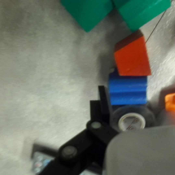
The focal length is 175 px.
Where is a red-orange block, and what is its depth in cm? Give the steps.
Location: (134, 58)
Opposite edges: (114, 58), (146, 52)
Size in the image = √((146 - 114)² + (58 - 52)²) = 33 px
True size ≈ 3.0 cm
Distance = focal length × true size / size in the image = 175 × 3.0 / 33 = 15.9 cm
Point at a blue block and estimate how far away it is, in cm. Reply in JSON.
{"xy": [127, 90], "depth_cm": 19.1}
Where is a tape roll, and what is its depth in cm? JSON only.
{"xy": [132, 125], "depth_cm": 22.0}
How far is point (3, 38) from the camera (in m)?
0.217
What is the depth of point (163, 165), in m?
0.066
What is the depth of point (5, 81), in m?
0.246
